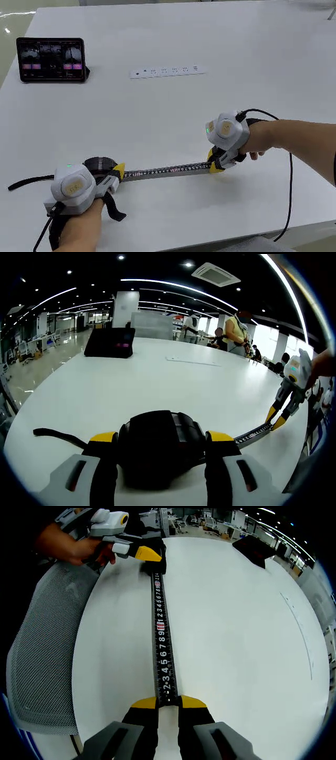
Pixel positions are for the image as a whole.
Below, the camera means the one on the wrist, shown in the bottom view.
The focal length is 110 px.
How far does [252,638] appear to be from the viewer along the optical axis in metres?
0.144

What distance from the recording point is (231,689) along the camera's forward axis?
121 mm

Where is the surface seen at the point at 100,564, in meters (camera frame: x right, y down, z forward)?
(-0.157, -0.174, 0.170)

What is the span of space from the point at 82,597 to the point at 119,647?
222 mm

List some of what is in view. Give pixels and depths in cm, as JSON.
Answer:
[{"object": "blade", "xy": [159, 628], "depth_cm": 14.5}]

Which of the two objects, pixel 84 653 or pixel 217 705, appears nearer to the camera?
pixel 217 705

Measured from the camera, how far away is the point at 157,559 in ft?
0.565

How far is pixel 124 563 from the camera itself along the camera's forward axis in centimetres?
27.1

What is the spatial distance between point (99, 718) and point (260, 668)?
258mm

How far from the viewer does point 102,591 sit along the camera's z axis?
0.714 feet

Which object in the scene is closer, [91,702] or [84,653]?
[91,702]

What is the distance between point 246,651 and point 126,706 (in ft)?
0.617

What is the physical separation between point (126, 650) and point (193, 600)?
135 millimetres

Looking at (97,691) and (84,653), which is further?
(84,653)

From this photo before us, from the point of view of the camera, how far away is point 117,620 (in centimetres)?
17.5

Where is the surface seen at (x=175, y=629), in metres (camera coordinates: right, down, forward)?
(0.008, -0.016, 0.159)

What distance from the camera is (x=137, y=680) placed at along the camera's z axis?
136mm

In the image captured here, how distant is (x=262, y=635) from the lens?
14.4cm
